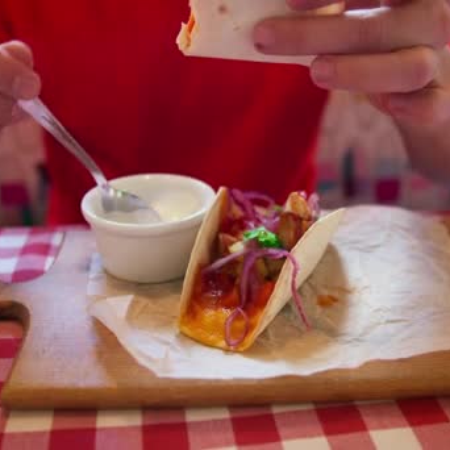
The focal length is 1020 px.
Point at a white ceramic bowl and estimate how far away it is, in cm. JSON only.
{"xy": [150, 238], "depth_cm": 61.6}
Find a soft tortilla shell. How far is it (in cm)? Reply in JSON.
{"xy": [284, 278], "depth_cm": 58.5}
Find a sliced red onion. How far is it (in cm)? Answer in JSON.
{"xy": [294, 280], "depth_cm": 59.4}
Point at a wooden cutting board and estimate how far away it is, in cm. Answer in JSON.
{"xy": [123, 382], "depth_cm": 54.6}
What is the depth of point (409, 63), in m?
0.574
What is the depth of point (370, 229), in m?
0.693
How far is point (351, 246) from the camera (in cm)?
67.5
